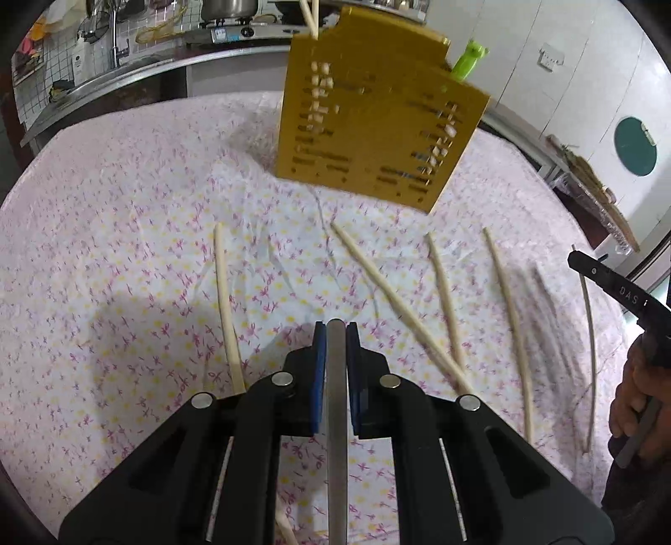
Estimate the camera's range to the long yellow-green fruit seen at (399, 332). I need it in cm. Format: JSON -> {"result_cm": null}
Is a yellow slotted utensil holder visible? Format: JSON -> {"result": true}
